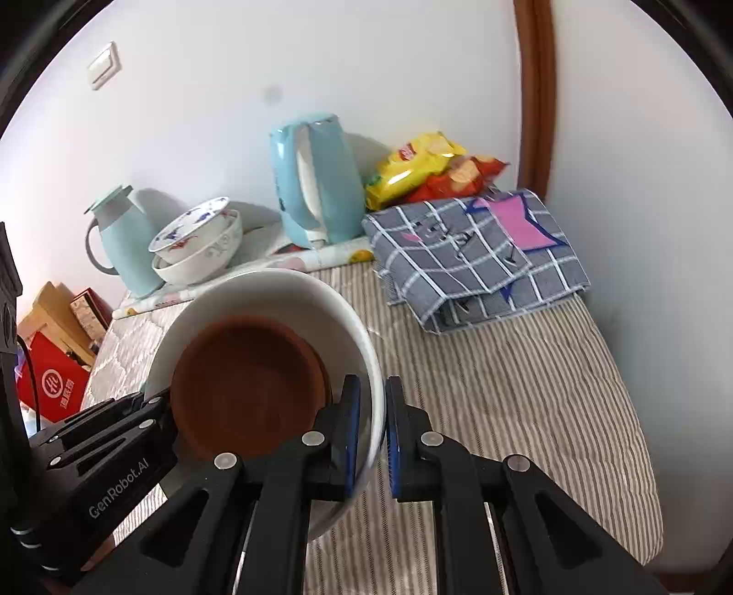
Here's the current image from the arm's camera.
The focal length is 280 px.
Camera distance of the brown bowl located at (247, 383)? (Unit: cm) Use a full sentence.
Looking through the camera, the brown bowl located at (247, 383) is about 12.2 cm away.
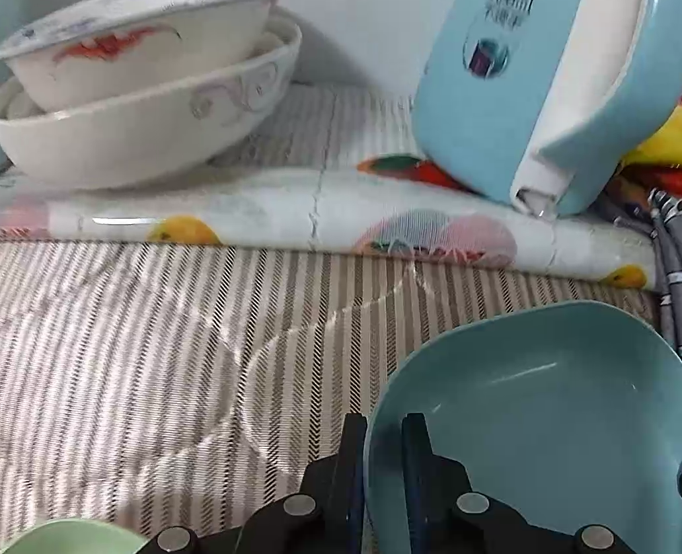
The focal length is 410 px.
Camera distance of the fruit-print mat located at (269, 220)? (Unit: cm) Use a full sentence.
Looking through the camera, the fruit-print mat located at (269, 220) is about 18.7 cm away.
